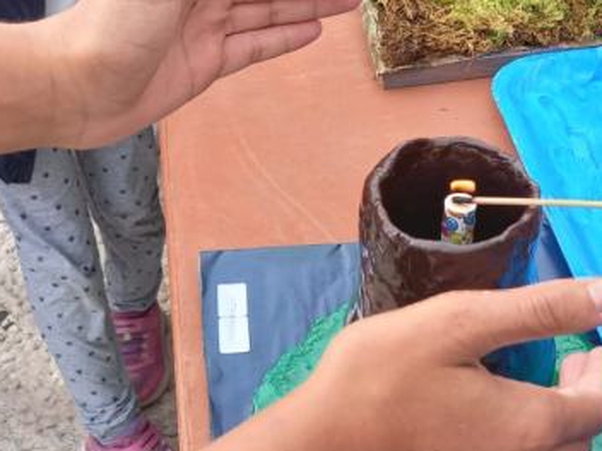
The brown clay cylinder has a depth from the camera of 0.478 m.
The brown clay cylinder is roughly 0.090 m across.
